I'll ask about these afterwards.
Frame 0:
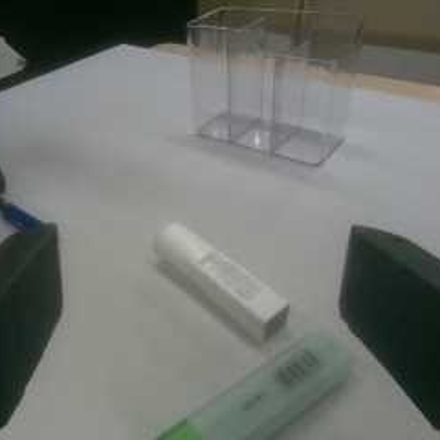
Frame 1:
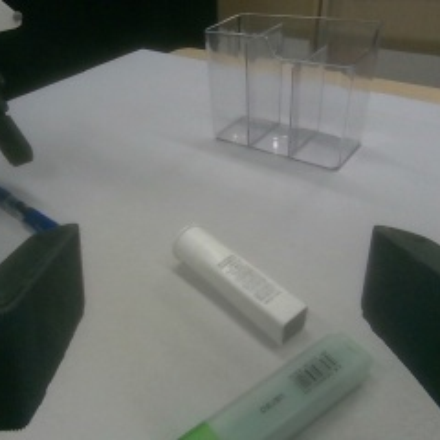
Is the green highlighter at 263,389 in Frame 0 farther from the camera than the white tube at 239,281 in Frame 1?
No.
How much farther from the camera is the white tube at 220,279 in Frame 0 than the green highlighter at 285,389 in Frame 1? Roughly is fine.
4 centimetres.
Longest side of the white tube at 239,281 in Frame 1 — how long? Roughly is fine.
9 centimetres.
